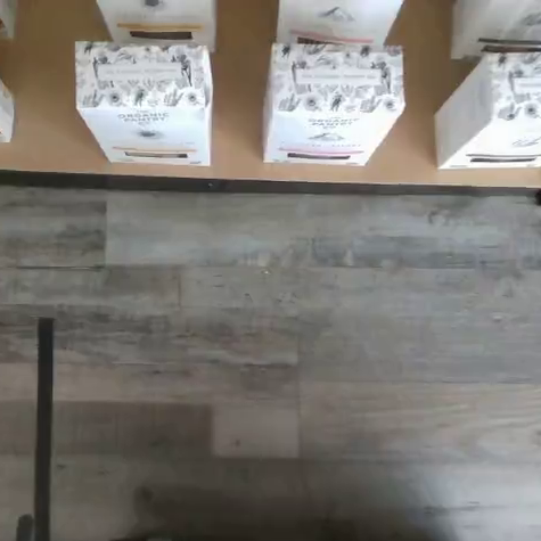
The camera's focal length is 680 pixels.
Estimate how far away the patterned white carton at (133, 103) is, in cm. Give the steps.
True size ≈ 12.3 cm
Edges: (76, 102), (210, 105)
Size in pixels = √((210 - 76)² + (105 - 102)²) = 134 px
Depth = focal length × true size / size in pixels = 680 × 12.3 / 134 = 62.4 cm
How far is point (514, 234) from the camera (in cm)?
87.5
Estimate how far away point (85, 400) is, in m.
0.854
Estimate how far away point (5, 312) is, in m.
0.867
